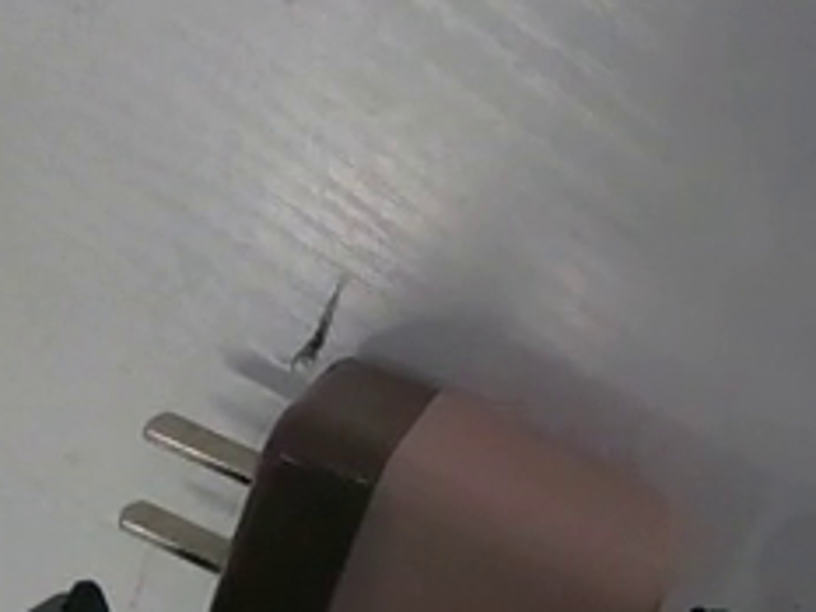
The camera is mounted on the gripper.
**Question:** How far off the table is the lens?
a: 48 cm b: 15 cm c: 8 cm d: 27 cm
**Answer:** b

